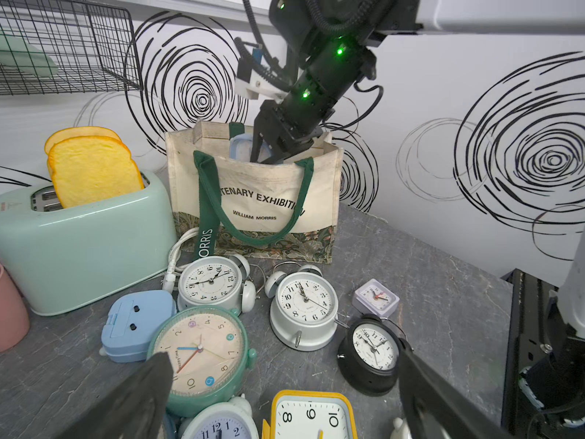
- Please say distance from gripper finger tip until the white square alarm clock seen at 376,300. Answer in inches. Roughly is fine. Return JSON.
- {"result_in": 16}
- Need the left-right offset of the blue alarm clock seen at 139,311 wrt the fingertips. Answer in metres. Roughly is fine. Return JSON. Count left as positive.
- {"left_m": 0.22}
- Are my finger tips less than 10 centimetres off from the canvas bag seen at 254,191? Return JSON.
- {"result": false}
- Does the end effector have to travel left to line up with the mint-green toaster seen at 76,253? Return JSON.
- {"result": true}
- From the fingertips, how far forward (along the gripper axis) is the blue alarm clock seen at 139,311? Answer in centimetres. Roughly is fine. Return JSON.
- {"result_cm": 21}
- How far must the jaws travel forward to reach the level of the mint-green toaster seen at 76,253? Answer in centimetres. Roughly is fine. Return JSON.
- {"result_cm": 23}
